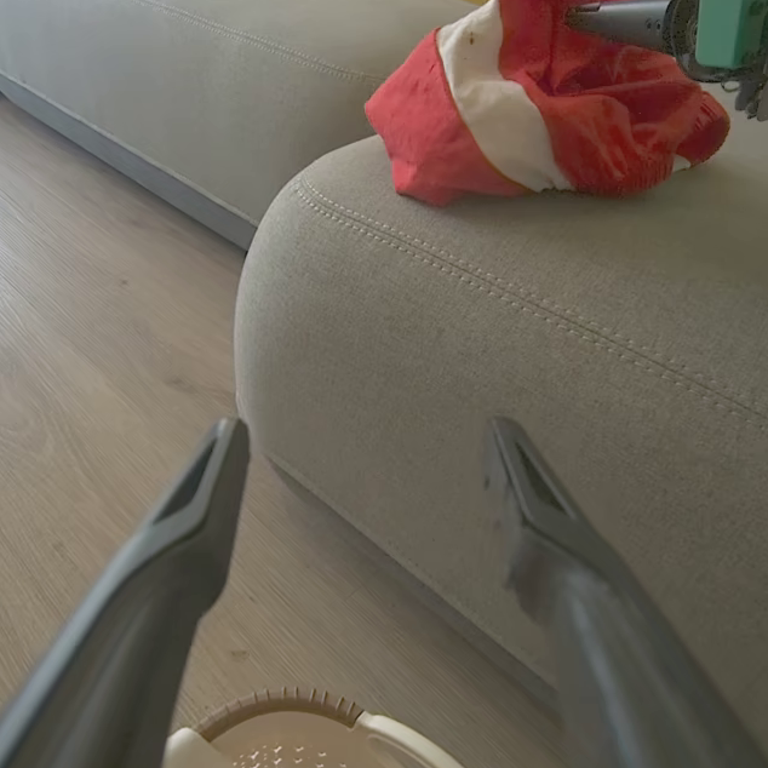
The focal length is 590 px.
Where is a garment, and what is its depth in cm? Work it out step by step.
Pixel: (522, 107)
Endpoints: (488, 1), (580, 190)
Size in pixels = sqrt((580 - 488)^2 + (190 - 1)^2) = 210 px
Actual size ≈ 11.7 cm
Depth = focal length * actual size / size in pixels = 590 * 11.7 / 210 = 32.9 cm
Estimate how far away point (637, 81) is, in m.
0.333
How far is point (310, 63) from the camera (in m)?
0.685
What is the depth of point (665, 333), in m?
0.294
